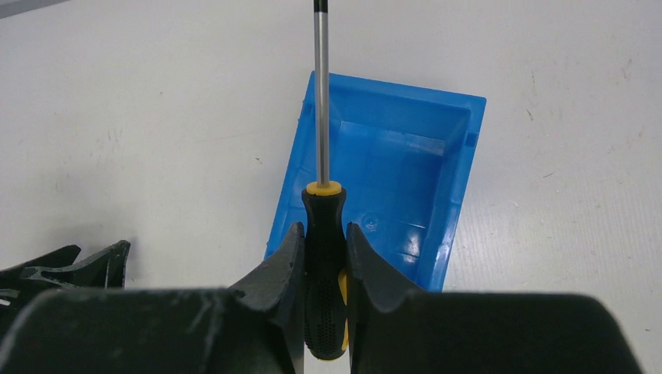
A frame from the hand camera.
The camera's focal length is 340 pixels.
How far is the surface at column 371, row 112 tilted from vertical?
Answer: 2 deg
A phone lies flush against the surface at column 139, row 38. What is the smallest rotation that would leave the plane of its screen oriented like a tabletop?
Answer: 0 deg
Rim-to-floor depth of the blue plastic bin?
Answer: 0.110 m
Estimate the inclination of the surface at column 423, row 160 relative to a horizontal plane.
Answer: 1 deg
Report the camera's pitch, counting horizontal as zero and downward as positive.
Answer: 77 deg
